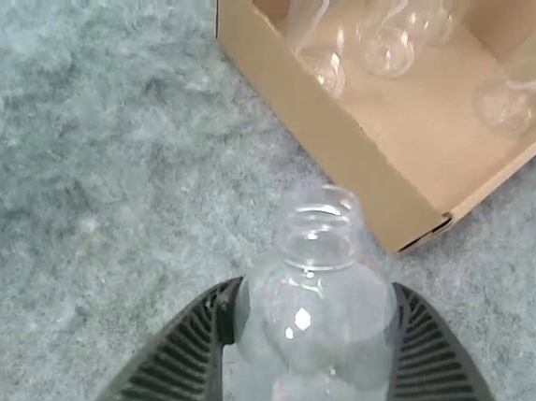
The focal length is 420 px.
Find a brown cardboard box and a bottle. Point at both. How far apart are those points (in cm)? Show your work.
Brown cardboard box: pixel (404, 140), depth ≈ 24.2 cm
Bottle: pixel (316, 306), depth ≈ 12.0 cm
Difference in the image plane ≈ 8.9 cm
Depth difference = 24.2 - 12.0 = 12.2 cm
Total distance = sqrt(difference in the image plane^2 + depth difference^2) = sqrt(8.9^2 + 12.2^2) = 15.1 cm
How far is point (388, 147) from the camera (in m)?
0.238
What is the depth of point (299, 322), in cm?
11.9
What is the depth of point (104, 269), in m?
0.183
